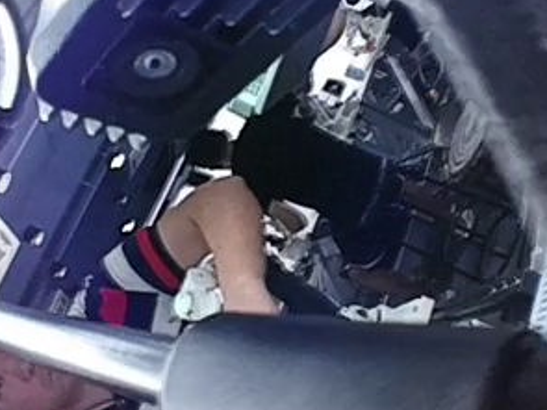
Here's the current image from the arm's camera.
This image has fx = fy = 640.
Please report the distance between the lens and the point at column 186, row 240. Roughly is fine.
84 cm.

What's the camera-distance offset of the point at column 138, row 64 beyond the point at column 444, row 390? Roughly is fine.
6 cm.

Estimate the distance from the camera to the point at column 499, row 297. Roughly is fine.
75 cm.

Is the point at column 368, row 78 set back farther from the camera than the point at column 360, row 405?
Yep.

what is distance of the point at column 180, row 17 to the camera
Roughly is fine.
9 cm.

Any idea how far the point at column 499, row 297 is from the point at column 138, row 64? Roughly is fine.
73 cm.

What's the straight distance from the point at column 368, row 78 over to the point at column 444, row 390? Roughly is fine.
355 cm.

